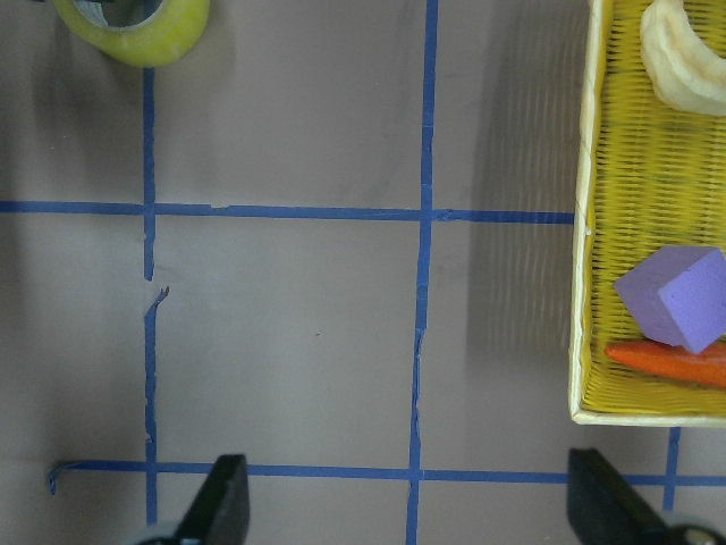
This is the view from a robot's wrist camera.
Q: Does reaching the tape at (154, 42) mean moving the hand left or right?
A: Left
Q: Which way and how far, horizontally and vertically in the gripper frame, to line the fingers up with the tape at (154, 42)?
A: 18.0 centimeters left, 21.0 centimeters up
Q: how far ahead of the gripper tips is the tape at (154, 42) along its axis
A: Approx. 28.2 centimeters
